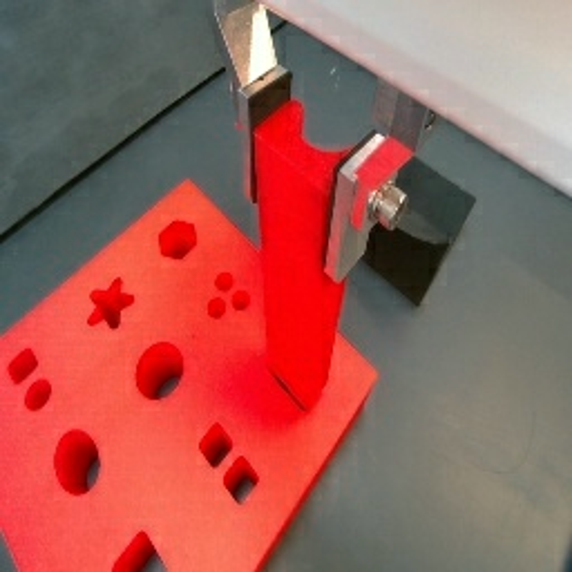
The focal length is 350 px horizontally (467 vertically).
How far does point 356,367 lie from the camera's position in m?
0.262

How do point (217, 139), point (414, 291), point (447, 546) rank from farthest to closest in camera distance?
1. point (217, 139)
2. point (414, 291)
3. point (447, 546)

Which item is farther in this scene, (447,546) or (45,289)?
(45,289)

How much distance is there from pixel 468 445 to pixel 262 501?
0.582ft

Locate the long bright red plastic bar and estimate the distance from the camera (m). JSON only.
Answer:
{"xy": [298, 260], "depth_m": 0.144}

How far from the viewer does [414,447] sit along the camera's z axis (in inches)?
11.18

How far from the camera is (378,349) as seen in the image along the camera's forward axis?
0.322m

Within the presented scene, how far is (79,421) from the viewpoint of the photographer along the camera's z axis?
24.0 centimetres

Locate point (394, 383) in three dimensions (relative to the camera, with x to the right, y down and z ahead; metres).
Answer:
(0.101, 0.063, 0.308)

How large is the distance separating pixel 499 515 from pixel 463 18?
0.962ft

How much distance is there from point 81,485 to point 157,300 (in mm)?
116

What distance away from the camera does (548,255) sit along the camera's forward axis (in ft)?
1.215

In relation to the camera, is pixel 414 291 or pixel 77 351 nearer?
pixel 77 351

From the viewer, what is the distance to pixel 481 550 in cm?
25.3

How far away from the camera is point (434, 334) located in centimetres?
32.9

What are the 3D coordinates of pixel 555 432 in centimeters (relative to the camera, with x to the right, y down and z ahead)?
(23.2, 9.1, 29.1)

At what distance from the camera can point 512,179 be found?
0.419 m

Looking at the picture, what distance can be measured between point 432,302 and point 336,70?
309 millimetres
